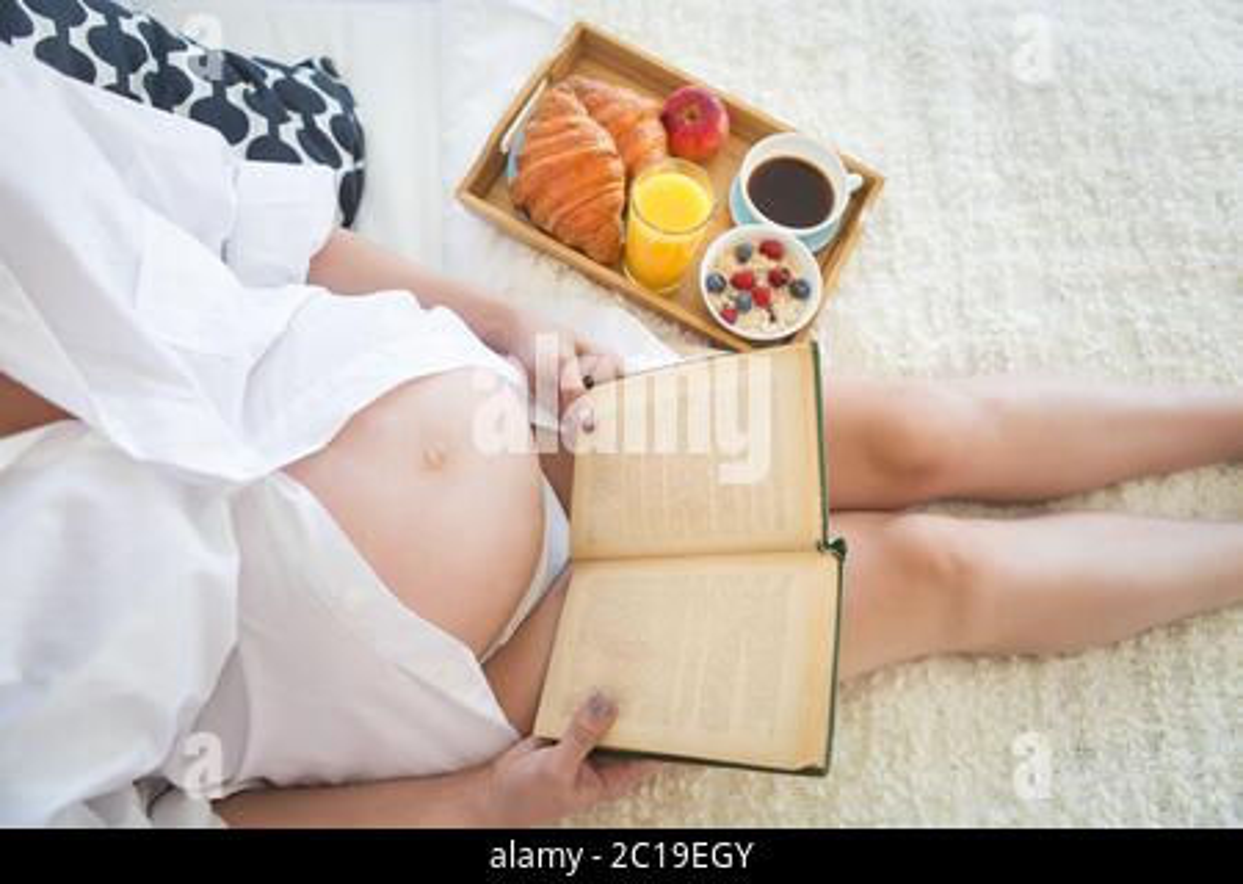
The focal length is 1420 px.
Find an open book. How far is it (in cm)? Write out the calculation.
Position in the image: (702, 564)
Endpoints: (697, 758), (714, 360)
Size in the image = sqrt((714 - 697)^2 + (758 - 360)^2) = 398 px
True size: about 27.3 cm
Depth = focal length * true size / size in the image = 1420 * 27.3 / 398 = 97.4 cm
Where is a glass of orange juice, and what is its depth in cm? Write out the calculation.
Position in the image: (667, 222)
Endpoints: (650, 288), (683, 161)
Size in the image = sqrt((683 - 650)^2 + (288 - 161)^2) = 131 px
True size: about 11.8 cm
Depth = focal length * true size / size in the image = 1420 * 11.8 / 131 = 127.9 cm
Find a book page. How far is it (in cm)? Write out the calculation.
Position in the image: (702, 656)
Endpoints: (553, 650), (832, 658)
Size in the image = sqrt((832 - 553)^2 + (658 - 650)^2) = 279 px
True size: about 18.5 cm
Depth = focal length * true size / size in the image = 1420 * 18.5 / 279 = 94.2 cm
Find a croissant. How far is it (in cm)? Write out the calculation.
Position in the image: (573, 178)
Endpoints: (548, 92), (603, 263)
Size in the image = sqrt((603 - 548)^2 + (263 - 92)^2) = 180 px
True size: about 16.0 cm
Depth = focal length * true size / size in the image = 1420 * 16.0 / 180 = 126.2 cm
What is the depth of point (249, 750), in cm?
96.3
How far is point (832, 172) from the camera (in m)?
1.32
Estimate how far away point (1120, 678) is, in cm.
113.5
